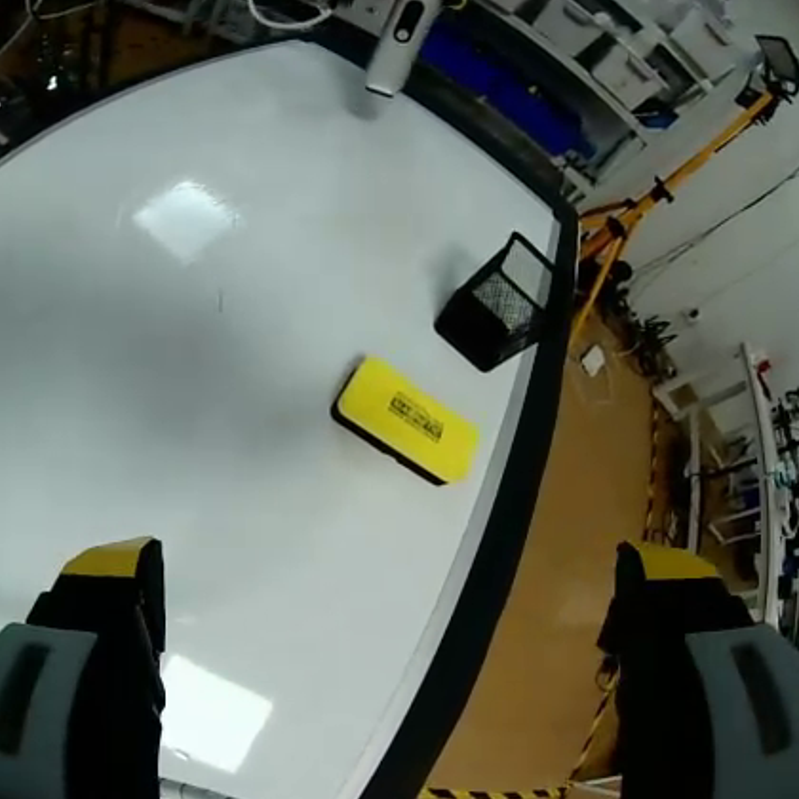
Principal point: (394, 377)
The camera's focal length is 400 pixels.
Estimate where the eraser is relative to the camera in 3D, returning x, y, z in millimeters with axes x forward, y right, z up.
[285, 10, -32]
